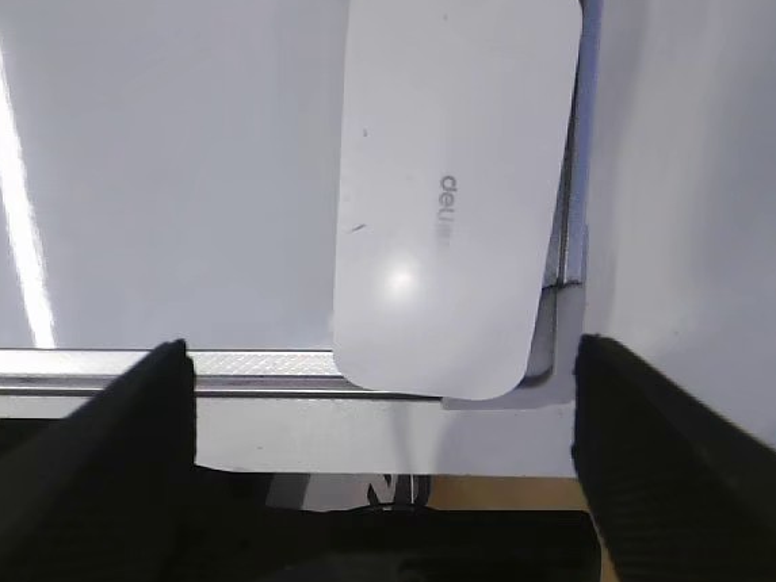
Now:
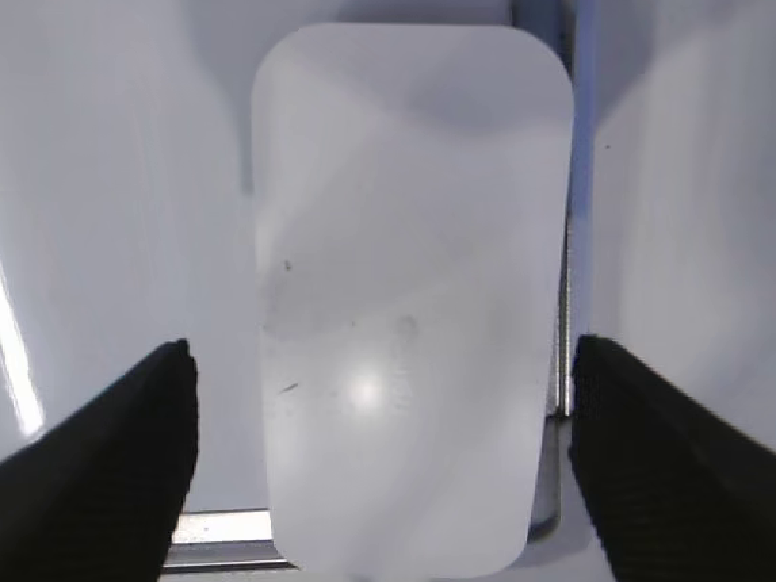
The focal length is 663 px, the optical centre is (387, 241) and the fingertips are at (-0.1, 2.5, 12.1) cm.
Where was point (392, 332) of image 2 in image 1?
[437, 188]
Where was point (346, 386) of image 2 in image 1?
[400, 229]
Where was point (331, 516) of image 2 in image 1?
[382, 338]
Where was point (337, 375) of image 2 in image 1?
[395, 220]
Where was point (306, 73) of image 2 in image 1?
out of view
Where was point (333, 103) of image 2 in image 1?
[407, 15]
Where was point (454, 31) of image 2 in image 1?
out of view
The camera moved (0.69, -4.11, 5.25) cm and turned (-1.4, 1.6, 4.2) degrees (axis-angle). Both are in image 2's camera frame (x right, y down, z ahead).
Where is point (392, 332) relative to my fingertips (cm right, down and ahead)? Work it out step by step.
Match in image 1: (437, 188)
Lens distortion: small
With the camera's turn undone = (437, 188) rotated by (1.4, -1.6, -4.2) degrees = (414, 169)
Disparity in y = 169 - 332 = -163 px
Pixels from centre = 169 - 241 = -72 px
Depth = (focal length * move down - pixels from centre * move ahead) / disparity = (663 * (-4.11) - (-72) * 5.25) / (-163) = (-2724.93 - (-378)) / (-163) = -2346.93 / (-163) = 14.4 cm
Right of the camera = (x - centre x) * depth / focal length = (392 - 387) * 14.4 / 663 = 0.1 cm
Down from the camera = (y - centre y) * depth / focal length = (332 - 241) * 14.4 / 663 = 2.0 cm
From the fingertips = (right, down, depth) - fingertips = (0.1, 2.0, 14.4) - (-0.1, 2.5, 12.1) = (0.2, -0.5, 2.3) cm
Between the fingers? no
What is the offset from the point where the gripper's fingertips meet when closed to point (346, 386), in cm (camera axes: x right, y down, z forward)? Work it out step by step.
Match in image 1: (400, 229)
Lens distortion: small
With the camera's turn undone = (400, 229) rotated by (1.4, -1.6, -4.2) degrees = (380, 213)
Disparity in y = 213 - 386 = -173 px
Pixels from centre = 213 - 241 = -28 px
Depth = (focal length * move down - pixels from centre * move ahead) / disparity = (663 * (-4.11) - (-28) * 5.25) / (-173) = (-2724.93 - (-147)) / (-173) = -2577.93 / (-173) = 14.9 cm
Right of the camera = (x - centre x) * depth / focal length = (346 - 387) * 14.9 / 663 = -0.9 cm
Down from the camera = (y - centre y) * depth / focal length = (386 - 241) * 14.9 / 663 = 3.3 cm
From the fingertips = (right, down, depth) - fingertips = (-0.9, 3.3, 14.9) - (-0.1, 2.5, 12.1) = (-0.8, 0.8, 2.8) cm
Between the fingers? no
